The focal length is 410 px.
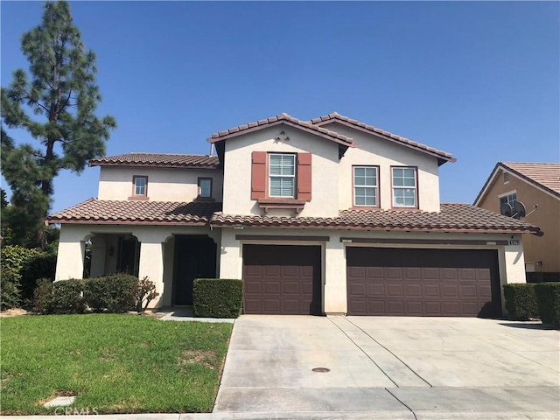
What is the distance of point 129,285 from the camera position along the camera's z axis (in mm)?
12992

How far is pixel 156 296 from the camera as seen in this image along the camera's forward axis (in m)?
13.7

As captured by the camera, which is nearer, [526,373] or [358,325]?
[526,373]

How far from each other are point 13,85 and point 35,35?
10.4 feet

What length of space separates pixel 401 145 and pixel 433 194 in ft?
7.75

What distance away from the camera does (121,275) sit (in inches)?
529

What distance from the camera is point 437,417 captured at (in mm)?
5121

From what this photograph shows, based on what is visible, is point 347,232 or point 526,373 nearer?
point 526,373

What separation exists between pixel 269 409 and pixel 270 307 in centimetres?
855

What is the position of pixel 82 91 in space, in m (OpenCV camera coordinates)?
(-10.35, -6.22, 21.28)

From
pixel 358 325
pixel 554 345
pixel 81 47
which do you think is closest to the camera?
pixel 554 345

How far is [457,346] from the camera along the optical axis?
30.9 feet

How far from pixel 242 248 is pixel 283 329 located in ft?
13.0

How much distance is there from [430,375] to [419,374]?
0.58 feet

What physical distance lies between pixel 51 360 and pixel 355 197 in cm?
1190

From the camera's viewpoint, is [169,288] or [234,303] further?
[169,288]

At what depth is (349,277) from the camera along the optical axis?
46.4 ft

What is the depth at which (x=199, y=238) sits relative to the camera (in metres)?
16.0

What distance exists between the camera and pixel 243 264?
46.1 ft

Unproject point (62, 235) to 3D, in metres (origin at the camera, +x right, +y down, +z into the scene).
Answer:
(-7.61, 0.90, 14.21)

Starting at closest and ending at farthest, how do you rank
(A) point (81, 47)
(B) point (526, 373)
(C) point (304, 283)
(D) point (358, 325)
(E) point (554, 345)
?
(B) point (526, 373) < (E) point (554, 345) < (D) point (358, 325) < (C) point (304, 283) < (A) point (81, 47)

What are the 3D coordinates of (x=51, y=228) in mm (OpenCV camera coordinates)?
(-11382, 936, 20188)

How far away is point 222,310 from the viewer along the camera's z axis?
40.8ft
